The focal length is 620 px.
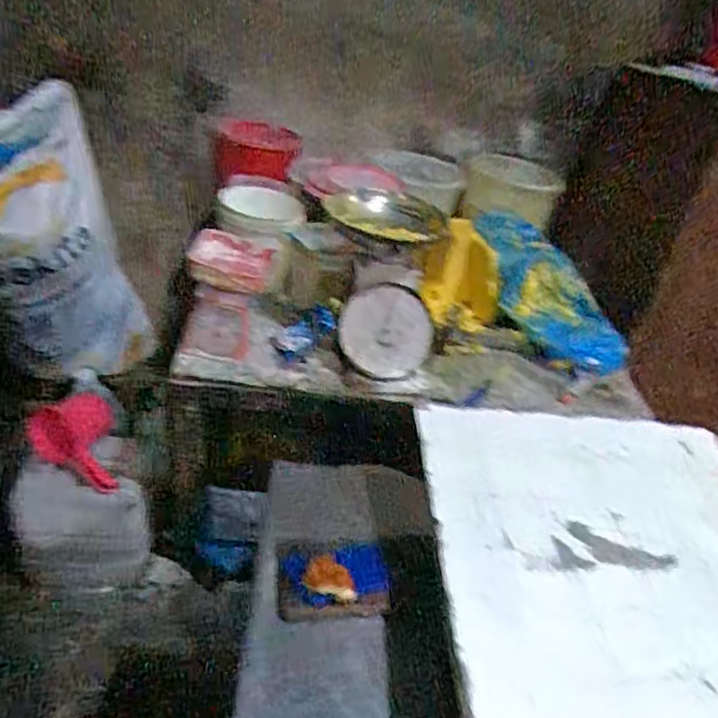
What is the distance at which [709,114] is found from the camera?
3.600ft

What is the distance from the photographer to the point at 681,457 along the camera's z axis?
783 millimetres

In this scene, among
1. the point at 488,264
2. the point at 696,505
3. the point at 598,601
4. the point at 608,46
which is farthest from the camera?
the point at 488,264

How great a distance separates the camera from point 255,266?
4.031ft

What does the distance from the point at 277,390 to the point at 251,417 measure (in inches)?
2.71

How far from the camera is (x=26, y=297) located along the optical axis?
5.138 feet

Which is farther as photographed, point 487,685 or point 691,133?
point 691,133

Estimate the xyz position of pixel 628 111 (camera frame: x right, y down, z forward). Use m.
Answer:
(0.501, -0.461, 1.162)

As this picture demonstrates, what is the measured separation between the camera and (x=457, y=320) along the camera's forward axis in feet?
4.374

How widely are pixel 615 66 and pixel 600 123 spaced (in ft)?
0.393

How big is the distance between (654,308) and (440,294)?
0.472 metres

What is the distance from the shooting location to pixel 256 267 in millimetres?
1232

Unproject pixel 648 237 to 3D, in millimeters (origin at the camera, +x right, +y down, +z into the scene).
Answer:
(572, -240, 1234)

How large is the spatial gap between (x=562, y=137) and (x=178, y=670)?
1.211 metres

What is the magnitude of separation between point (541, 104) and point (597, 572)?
975 millimetres

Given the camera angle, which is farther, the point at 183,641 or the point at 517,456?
the point at 517,456

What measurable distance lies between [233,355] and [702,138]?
36.62 inches

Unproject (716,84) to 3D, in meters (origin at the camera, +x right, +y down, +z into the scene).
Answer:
(0.637, -0.488, 1.111)

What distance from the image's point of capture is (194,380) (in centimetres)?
115.0

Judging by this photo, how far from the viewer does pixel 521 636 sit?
0.558 meters

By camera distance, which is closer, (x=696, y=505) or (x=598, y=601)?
(x=598, y=601)

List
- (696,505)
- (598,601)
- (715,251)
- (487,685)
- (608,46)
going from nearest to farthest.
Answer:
(487,685), (598,601), (696,505), (608,46), (715,251)

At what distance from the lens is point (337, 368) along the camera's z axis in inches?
46.95
